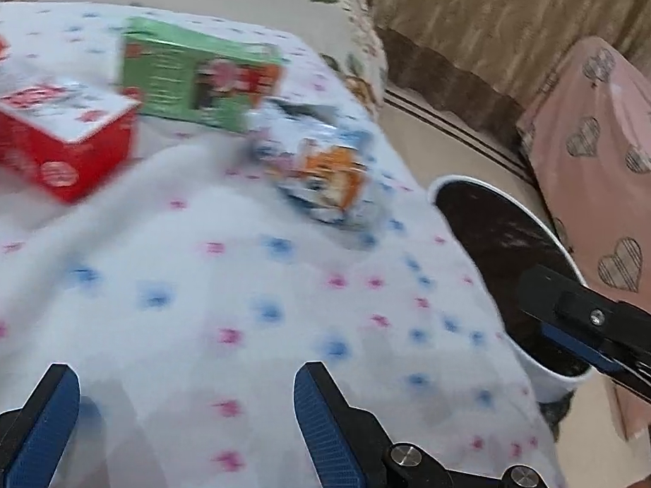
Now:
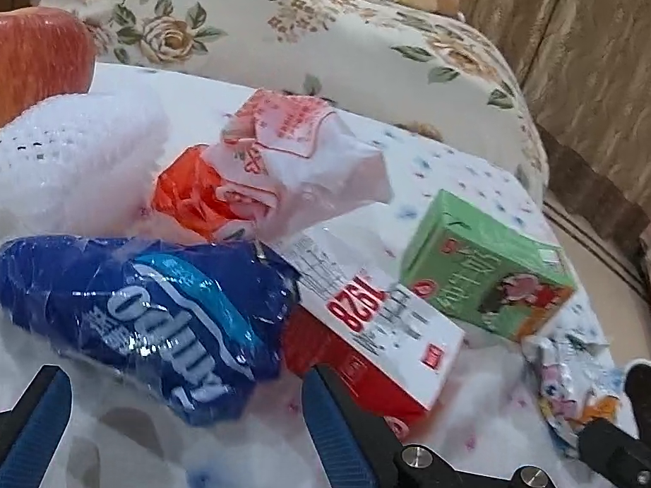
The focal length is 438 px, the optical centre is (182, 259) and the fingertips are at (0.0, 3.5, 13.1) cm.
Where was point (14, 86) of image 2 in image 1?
out of view
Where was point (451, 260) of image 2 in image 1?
[142, 64]
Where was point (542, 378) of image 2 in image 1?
[258, 144]
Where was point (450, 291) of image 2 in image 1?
[158, 94]
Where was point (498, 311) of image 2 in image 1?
[215, 106]
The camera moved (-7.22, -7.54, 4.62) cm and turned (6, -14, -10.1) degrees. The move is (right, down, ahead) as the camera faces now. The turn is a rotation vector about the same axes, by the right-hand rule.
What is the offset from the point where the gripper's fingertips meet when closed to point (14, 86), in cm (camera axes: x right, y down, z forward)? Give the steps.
Match in image 1: out of view, so can't triangulate
Depth ≈ 18.6 cm
Right of the camera ≈ -8.0 cm
Down from the camera ≈ -8.2 cm
From the fingertips = (right, down, depth) - fingertips = (-8.0, -8.2, 18.6) - (0.0, 3.5, 13.1) = (-8.0, -11.7, 5.5) cm
Would closing now pinch that exact spot? no
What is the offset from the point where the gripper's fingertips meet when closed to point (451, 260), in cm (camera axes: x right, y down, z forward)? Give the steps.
Match in image 1: (142, 64)
Lens distortion: too large to triangulate
Depth ≈ 16.7 cm
Right of the camera ≈ 11.9 cm
Down from the camera ≈ 0.1 cm
From the fingertips = (right, down, depth) - fingertips = (11.9, 0.1, 16.7) - (0.0, 3.5, 13.1) = (11.9, -3.4, 3.6) cm
Would closing now pinch that exact spot? no
